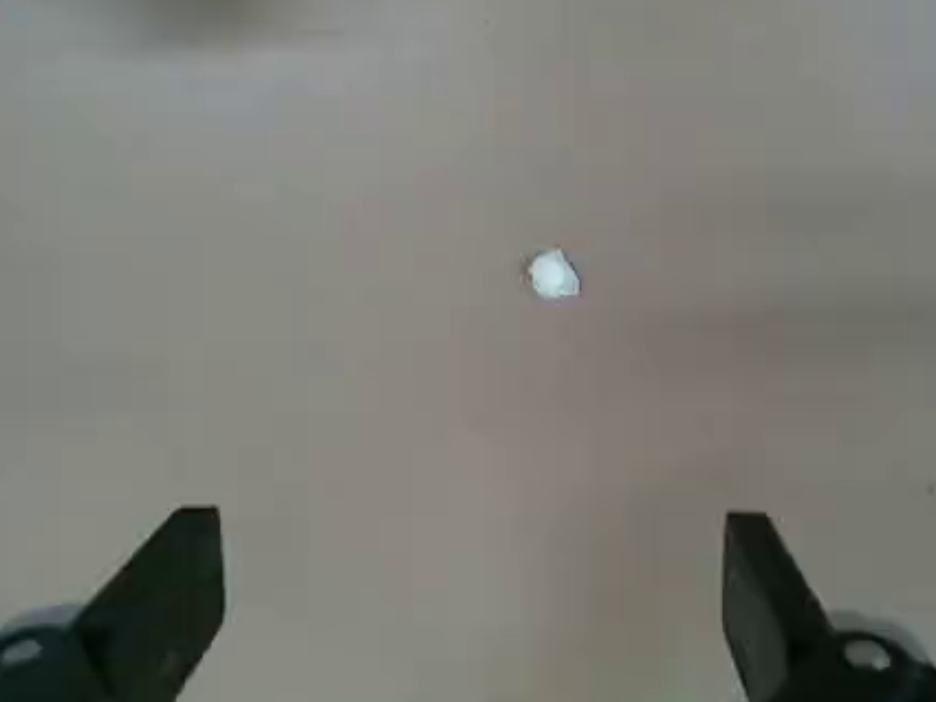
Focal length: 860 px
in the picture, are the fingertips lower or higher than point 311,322 lower
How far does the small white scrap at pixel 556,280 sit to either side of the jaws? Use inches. 0.9 inches right
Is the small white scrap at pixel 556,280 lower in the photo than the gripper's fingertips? no
